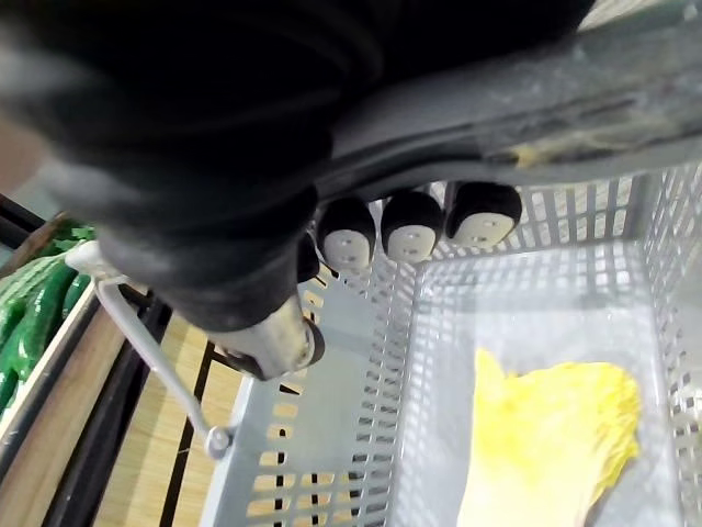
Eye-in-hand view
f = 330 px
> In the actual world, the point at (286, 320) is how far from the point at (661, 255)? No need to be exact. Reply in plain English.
29 centimetres
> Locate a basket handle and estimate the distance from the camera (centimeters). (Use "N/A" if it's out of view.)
(615, 77), 6 centimetres
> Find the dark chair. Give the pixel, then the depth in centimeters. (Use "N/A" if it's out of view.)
N/A
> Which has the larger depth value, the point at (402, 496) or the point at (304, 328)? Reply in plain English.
Probably the point at (402, 496).
